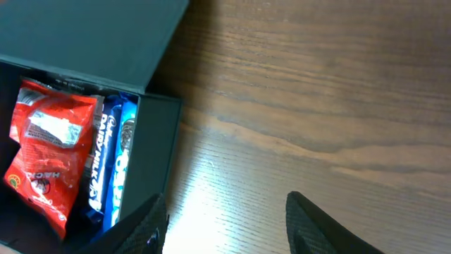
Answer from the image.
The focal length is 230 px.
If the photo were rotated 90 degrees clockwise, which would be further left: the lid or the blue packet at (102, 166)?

The blue packet.

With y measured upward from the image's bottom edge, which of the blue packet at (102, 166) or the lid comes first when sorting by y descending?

The lid.

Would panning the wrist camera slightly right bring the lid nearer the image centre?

No.

